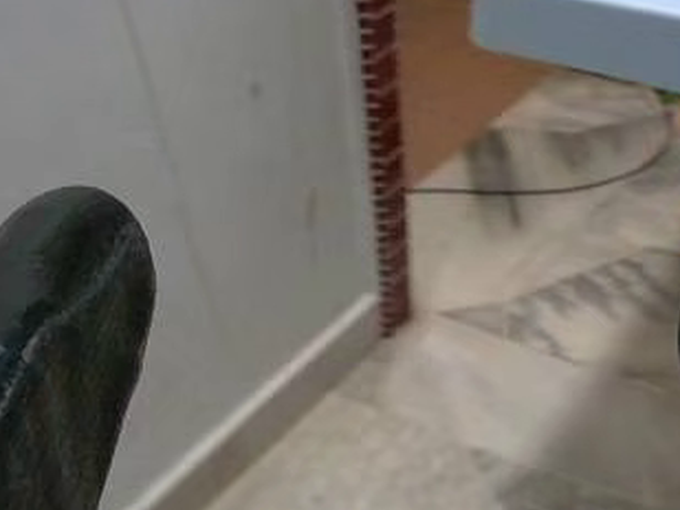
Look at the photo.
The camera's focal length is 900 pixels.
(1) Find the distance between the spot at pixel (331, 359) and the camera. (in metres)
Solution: It's 1.222 metres away.
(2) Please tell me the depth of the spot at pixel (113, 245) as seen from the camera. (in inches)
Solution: Approximately 3.6 inches.
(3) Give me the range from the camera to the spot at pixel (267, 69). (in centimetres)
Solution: About 96.7 centimetres.
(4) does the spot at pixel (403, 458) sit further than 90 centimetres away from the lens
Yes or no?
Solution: yes
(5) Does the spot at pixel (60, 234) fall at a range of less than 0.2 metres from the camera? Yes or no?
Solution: yes
